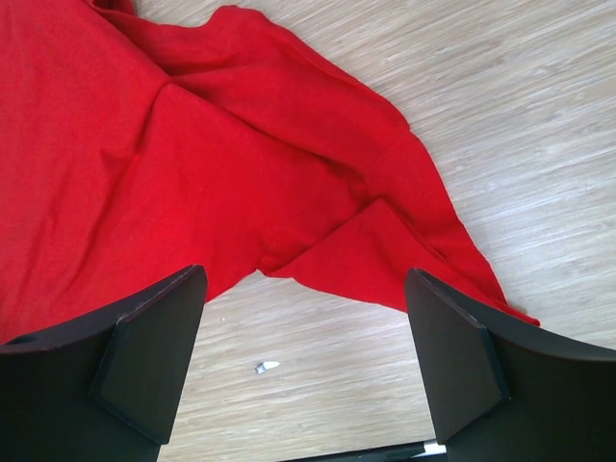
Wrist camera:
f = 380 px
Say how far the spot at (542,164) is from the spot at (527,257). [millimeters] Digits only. 70
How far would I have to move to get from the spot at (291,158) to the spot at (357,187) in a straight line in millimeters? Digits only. 58
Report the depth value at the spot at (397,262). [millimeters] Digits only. 290
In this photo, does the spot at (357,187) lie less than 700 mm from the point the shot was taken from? yes
